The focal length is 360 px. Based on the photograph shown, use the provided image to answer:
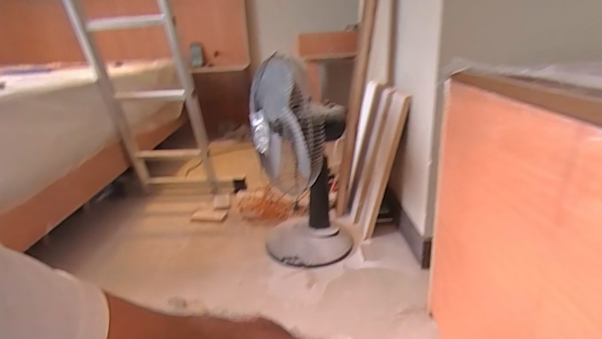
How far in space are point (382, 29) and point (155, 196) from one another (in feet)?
4.00

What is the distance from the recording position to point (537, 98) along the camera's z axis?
420 mm

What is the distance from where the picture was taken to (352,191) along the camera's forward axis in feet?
4.73

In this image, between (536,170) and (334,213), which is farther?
(334,213)

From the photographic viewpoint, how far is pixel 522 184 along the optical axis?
1.512 feet

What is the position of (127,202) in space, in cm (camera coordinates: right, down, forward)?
(-78.8, 14.8, 163.2)

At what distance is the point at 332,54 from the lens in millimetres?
2169

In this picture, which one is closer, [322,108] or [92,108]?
[322,108]

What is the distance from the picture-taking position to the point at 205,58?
2650 mm

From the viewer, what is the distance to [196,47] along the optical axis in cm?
263.5

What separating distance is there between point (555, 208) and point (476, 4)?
38.84 inches

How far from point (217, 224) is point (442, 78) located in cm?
99.5

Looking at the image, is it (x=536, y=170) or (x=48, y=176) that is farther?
(x=48, y=176)

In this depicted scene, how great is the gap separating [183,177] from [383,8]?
3.659 feet

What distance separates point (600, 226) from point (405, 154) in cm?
83.4

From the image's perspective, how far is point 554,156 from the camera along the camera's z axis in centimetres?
38.5

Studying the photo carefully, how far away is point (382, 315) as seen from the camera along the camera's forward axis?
3.063 feet

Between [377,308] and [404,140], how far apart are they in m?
0.52

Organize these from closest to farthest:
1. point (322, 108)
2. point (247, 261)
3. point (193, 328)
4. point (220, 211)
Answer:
point (193, 328) → point (322, 108) → point (247, 261) → point (220, 211)

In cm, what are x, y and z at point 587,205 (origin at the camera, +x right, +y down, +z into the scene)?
(27.1, 3.4, 34.1)

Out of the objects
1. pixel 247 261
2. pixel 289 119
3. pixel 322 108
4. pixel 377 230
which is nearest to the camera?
pixel 289 119

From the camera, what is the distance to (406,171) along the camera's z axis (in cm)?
115.2

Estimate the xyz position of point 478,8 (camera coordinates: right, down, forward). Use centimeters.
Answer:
(56.7, -51.5, 115.2)
